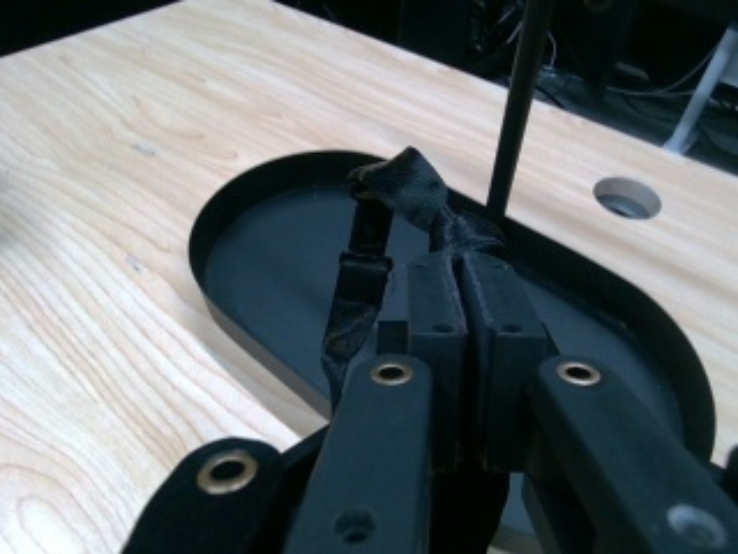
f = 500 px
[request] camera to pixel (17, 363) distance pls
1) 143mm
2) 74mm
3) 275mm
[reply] 3
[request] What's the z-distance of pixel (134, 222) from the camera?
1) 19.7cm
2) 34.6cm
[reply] 2
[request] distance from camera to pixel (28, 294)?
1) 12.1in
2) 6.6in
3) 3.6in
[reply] 1
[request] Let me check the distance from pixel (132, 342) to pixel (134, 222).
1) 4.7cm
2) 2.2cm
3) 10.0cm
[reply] 3
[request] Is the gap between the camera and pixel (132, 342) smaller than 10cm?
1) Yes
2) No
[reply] 2
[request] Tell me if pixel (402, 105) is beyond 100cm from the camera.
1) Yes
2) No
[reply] 2
